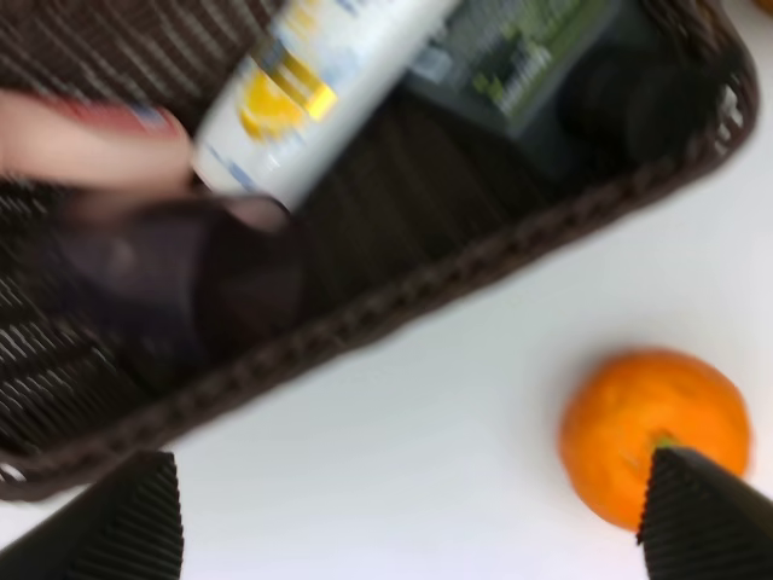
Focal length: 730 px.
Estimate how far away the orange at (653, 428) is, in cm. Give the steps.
Physical size ~ 7.1 cm
Edge pixels: (567, 473), (735, 387)
Size in the image = sqrt((735 - 567)**2 + (473 - 387)**2) = 189 px
Depth = focal length * physical size / size in the image = 730 * 7.1 / 189 = 27.4 cm
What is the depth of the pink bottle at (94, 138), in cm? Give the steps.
Physical size ~ 3.6 cm
Edge pixels: (89, 188), (99, 104)
Size in the image = sqrt((99 - 89)**2 + (188 - 104)**2) = 85 px
Depth = focal length * physical size / size in the image = 730 * 3.6 / 85 = 30.9 cm
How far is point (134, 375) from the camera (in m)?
0.34
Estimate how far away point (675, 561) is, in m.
0.10
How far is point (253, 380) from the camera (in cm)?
24.1
